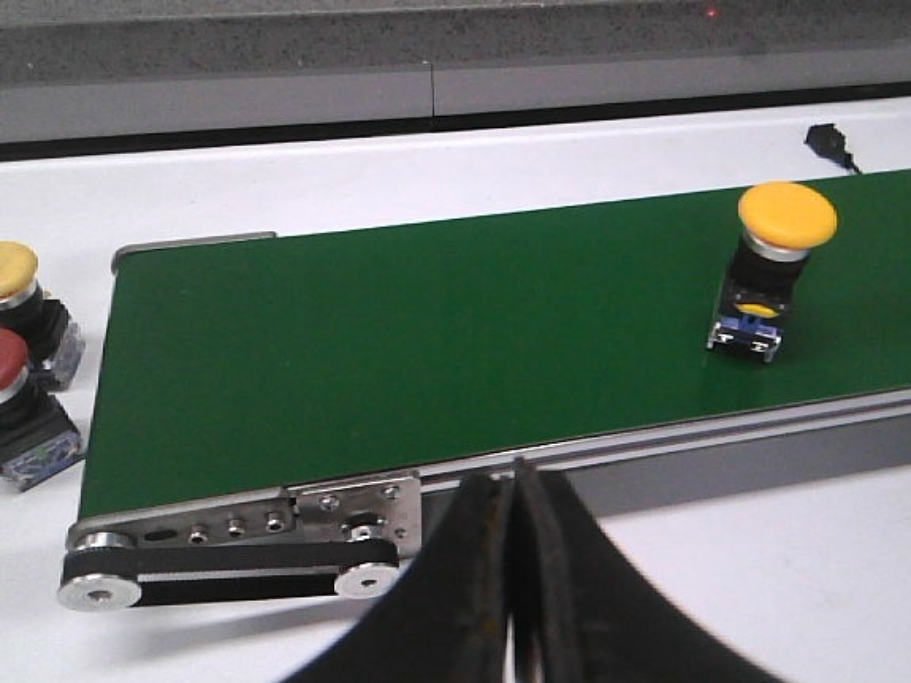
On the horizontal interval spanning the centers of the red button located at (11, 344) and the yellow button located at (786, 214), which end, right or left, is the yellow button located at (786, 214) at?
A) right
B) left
A
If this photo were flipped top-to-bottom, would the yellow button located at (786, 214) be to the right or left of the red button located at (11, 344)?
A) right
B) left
A
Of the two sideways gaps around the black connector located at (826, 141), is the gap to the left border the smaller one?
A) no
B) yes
A
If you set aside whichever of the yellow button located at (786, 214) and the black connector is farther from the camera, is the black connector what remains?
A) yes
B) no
B
